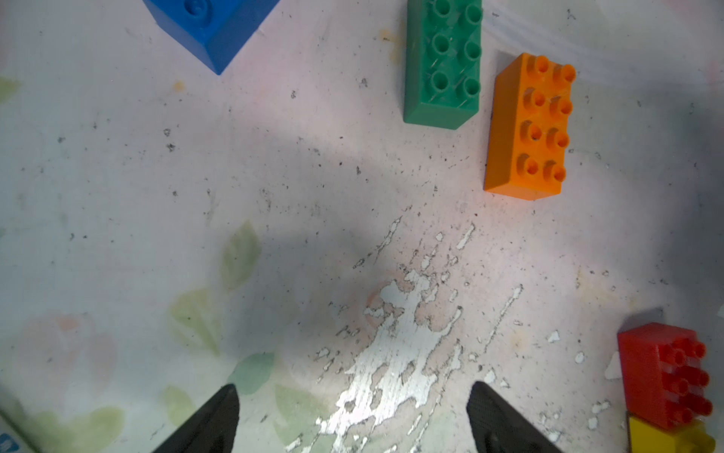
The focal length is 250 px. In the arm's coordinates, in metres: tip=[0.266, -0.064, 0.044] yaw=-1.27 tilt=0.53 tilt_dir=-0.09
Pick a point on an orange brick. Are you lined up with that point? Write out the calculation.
Orange brick: at (528, 125)
Where the gripper would land: (338, 348)
Offset right in the image ≈ 0.092 m
Offset up in the image ≈ 0.103 m
Image right, in the arm's axes = (cos(yaw), sin(yaw)) = (cos(-1.27), sin(-1.27)) = (0.296, -0.955)
Image up, in the arm's axes = (-sin(yaw), cos(yaw)) = (0.955, 0.296)
Move = offset right · image right + offset up · image up = 0.092 · (0.296, -0.955) + 0.103 · (0.955, 0.296) = (0.126, -0.057) m
Goal = tip + move = (0.266, -0.064) + (0.126, -0.057) = (0.392, -0.121) m
Length of the move = √(0.126² + (-0.057)²) = 0.138 m
Lined up (within 0.02 m)? 0.138 ≥ 0.02, so no
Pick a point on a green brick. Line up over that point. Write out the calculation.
Green brick: at (442, 66)
Where the gripper would land: (338, 348)
Offset right in the image ≈ 0.048 m
Offset up in the image ≈ 0.128 m
Image right, in the arm's axes = (cos(yaw), sin(yaw)) = (cos(-1.27), sin(-1.27)) = (0.296, -0.955)
Image up, in the arm's axes = (-sin(yaw), cos(yaw)) = (0.955, 0.296)
Move = offset right · image right + offset up · image up = 0.048 · (0.296, -0.955) + 0.128 · (0.955, 0.296) = (0.136, -0.008) m
Goal = tip + move = (0.266, -0.064) + (0.136, -0.008) = (0.402, -0.072) m
Length of the move = √(0.136² + (-0.008)²) = 0.136 m
Lined up to begin with (within 0.02 m)? 0.136 ≥ 0.02, so no
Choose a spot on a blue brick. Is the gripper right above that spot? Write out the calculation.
Blue brick: at (211, 27)
Where the gripper would land: (338, 348)
Offset right in the image ≈ -0.054 m
Offset up in the image ≈ 0.132 m
Image right, in the arm's axes = (cos(yaw), sin(yaw)) = (cos(-1.27), sin(-1.27)) = (0.296, -0.955)
Image up, in the arm's axes = (-sin(yaw), cos(yaw)) = (0.955, 0.296)
Move = offset right · image right + offset up · image up = -0.054 · (0.296, -0.955) + 0.132 · (0.955, 0.296) = (0.110, 0.091) m
Goal = tip + move = (0.266, -0.064) + (0.110, 0.091) = (0.376, 0.027) m
Length of the move = √(0.110² + 0.091²) = 0.143 m
Lined up (within 0.02 m)? 0.143 ≥ 0.02, so no
